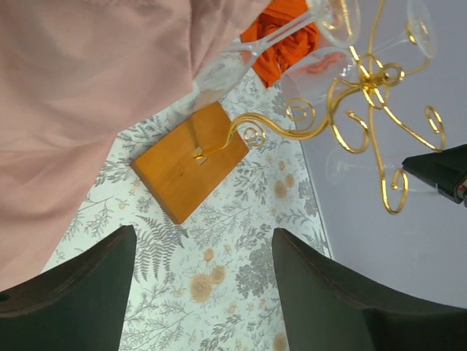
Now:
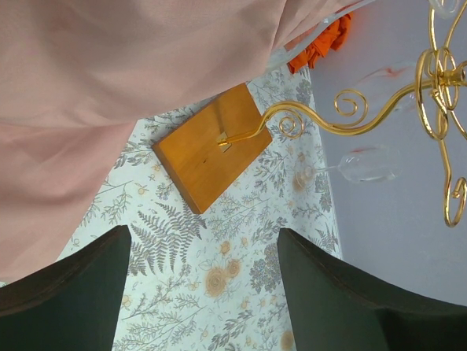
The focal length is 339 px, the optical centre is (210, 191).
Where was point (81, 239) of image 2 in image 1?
[66, 252]
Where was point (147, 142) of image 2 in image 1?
[125, 161]
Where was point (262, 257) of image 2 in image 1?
[248, 263]
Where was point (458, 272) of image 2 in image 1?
[445, 266]
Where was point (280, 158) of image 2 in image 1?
[259, 168]
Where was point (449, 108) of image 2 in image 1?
[383, 105]
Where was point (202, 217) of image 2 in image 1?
[183, 227]
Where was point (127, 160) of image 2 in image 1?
[107, 178]
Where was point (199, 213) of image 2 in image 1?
[179, 223]
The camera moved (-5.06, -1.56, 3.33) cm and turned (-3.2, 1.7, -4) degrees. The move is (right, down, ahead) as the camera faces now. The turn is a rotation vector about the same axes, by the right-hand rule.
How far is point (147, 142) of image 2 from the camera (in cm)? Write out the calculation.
In image 1: (125, 161)
Lens distortion: small
With the camera's turn undone = (125, 161) rotated by (3.2, -1.7, 4) degrees = (117, 135)
Shift in x = 117 - 147 = -30 px
Pixels from centre = 117 - 210 = -93 px
Depth = (focal length · move right - pixels from centre · move ahead) / shift = (339 · (-5.06) - (-93) · 3.33) / (-30) = (-1715.34 - (-309.69)) / (-30) = -1405.65 / (-30) = 46.9 cm
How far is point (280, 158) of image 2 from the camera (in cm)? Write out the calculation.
In image 1: (259, 168)
Lens distortion: small
With the camera's turn undone = (259, 168) rotated by (3.2, -1.7, 4) degrees = (251, 152)
Shift in x = 251 - 280 = -29 px
Pixels from centre = 251 - 210 = 41 px
Depth = (focal length · move right - pixels from centre · move ahead) / shift = (339 · (-5.06) - 41 · 3.33) / (-29) = (-1715.34 - 136.53) / (-29) = -1851.87 / (-29) = 63.9 cm
